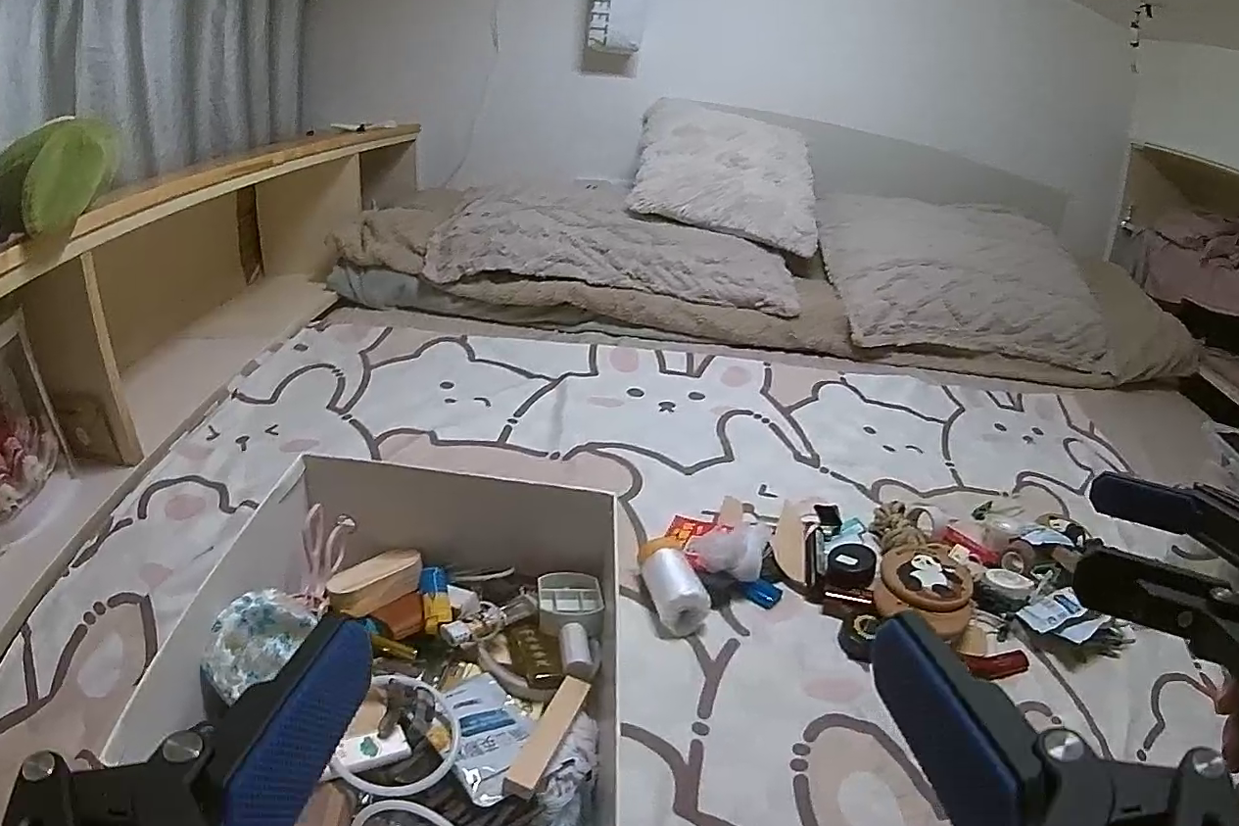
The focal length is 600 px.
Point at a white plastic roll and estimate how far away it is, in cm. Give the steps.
Position in the image: (680, 598)
Endpoints: (659, 546), (694, 632)
Size in pixels = √((694 − 659)² + (632 − 546)²) = 93 px
True size ≈ 8.2 cm
Depth = focal length × true size / size in pixels = 600 × 8.2 / 93 = 52.9 cm
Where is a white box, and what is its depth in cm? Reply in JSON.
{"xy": [462, 518], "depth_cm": 47.3}
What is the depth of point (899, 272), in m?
1.049
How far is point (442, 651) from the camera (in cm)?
40.0
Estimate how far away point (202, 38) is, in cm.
73.3
